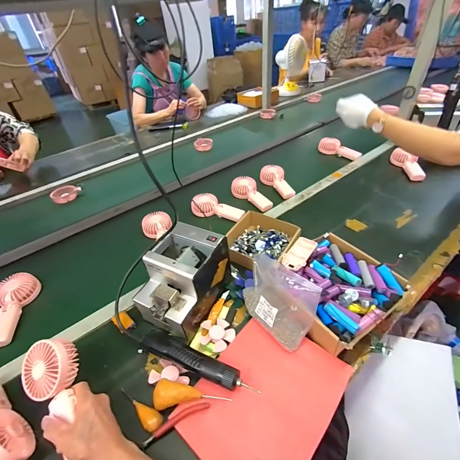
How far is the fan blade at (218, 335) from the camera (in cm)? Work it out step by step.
Edge pixels: (200, 335), (235, 335)
True size ≈ 7.2 cm
Size in pixels = 235 − 200 = 35 px
Focal length ≈ 260 px
Depth = focal length × true size / size in pixels = 260 × 7.2 / 35 = 53.5 cm
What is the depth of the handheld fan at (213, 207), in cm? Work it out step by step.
Edge pixels: (190, 203), (245, 211)
True size ≈ 18.0 cm
Size in pixels = √((245 − 190)² + (211 − 203)²) = 56 px
Depth = focal length × true size / size in pixels = 260 × 18.0 / 56 = 83.6 cm
